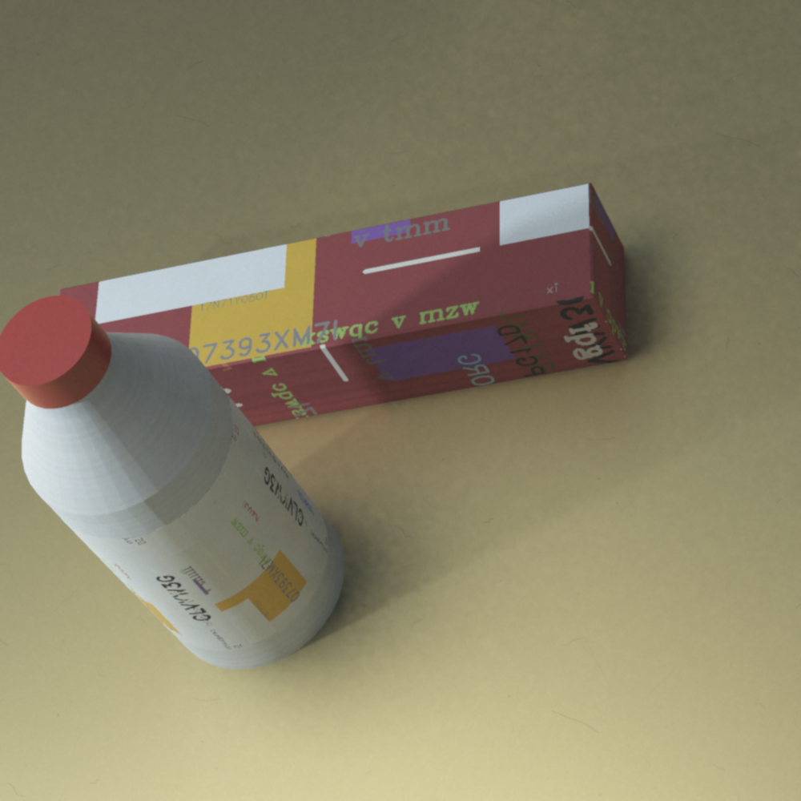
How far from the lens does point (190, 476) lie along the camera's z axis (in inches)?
29.57

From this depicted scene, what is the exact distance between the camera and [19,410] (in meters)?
0.925

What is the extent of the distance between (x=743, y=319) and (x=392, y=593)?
0.474ft

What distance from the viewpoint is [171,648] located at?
849mm

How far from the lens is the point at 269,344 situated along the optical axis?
2.782 ft

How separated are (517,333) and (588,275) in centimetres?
3.2

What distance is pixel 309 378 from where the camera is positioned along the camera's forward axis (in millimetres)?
856

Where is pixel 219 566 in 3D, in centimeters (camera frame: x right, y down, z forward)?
(-5.5, 5.1, 78.3)

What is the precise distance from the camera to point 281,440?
877 millimetres

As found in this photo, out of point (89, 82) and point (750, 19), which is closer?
point (750, 19)

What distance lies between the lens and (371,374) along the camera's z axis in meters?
0.853

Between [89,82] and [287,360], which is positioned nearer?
[287,360]

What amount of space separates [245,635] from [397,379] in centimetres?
10.3

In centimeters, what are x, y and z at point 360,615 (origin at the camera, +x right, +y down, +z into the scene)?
(-1.3, 6.9, 82.9)

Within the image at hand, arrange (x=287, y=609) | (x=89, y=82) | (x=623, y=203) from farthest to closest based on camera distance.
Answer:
(x=89, y=82) → (x=623, y=203) → (x=287, y=609)

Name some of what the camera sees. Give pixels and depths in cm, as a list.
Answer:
- box (392, 306): 83.8 cm

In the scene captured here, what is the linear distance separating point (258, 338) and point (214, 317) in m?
0.020

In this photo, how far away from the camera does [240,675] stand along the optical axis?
0.834 m
